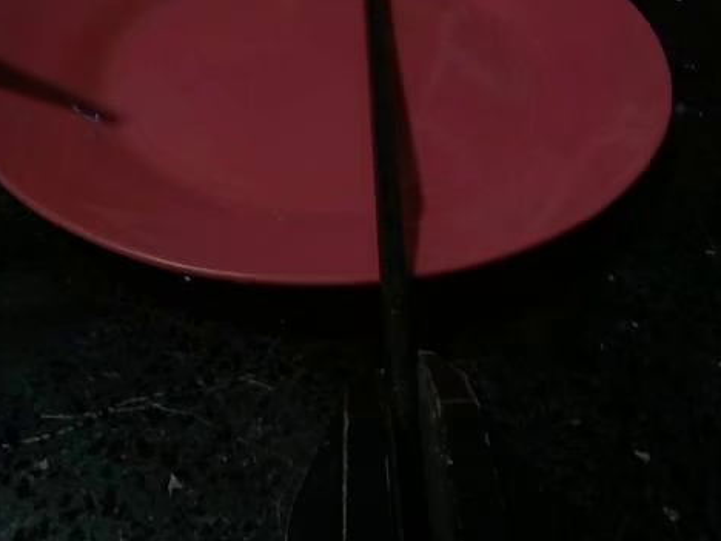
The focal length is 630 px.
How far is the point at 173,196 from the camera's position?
16.0cm

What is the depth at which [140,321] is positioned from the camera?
14.6 centimetres

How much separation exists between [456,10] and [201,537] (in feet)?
0.636

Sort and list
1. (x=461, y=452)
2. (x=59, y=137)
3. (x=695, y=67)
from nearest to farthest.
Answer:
1. (x=461, y=452)
2. (x=59, y=137)
3. (x=695, y=67)

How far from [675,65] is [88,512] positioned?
23.4 cm

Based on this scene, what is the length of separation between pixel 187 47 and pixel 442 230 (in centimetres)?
11.6

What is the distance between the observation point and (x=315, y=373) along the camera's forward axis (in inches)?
5.50

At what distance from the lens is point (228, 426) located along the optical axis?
131 mm

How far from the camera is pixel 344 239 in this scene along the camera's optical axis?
14.6 centimetres

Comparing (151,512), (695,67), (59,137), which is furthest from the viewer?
(695,67)

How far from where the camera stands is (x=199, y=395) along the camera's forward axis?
135 millimetres

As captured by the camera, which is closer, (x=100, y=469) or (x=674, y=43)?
(x=100, y=469)

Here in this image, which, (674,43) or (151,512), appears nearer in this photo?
(151,512)

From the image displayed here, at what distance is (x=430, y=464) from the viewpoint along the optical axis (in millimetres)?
85

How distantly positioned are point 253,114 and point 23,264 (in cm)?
7.7

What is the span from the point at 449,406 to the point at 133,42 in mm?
175

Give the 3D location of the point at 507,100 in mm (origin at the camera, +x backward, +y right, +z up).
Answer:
(-196, 46, 53)

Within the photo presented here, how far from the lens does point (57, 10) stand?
0.648 feet

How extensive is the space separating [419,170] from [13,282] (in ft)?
0.355

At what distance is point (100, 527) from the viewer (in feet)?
0.383

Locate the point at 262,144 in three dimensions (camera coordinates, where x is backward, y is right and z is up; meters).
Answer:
(-0.179, -0.028, 0.037)

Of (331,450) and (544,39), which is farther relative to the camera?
(544,39)

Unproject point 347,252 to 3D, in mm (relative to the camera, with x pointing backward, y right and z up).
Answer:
(-141, -3, 4)
